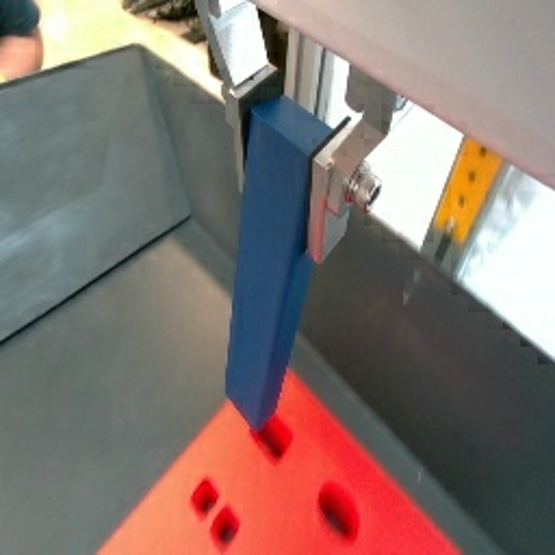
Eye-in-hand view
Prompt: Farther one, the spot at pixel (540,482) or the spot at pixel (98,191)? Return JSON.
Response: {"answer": "spot at pixel (98,191)"}

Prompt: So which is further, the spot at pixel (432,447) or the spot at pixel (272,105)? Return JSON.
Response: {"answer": "spot at pixel (432,447)"}

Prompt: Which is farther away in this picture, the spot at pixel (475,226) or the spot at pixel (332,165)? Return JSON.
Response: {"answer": "spot at pixel (475,226)"}

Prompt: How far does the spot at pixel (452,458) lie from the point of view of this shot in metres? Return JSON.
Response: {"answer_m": 0.328}

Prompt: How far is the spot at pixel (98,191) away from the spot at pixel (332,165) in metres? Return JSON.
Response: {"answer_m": 0.436}

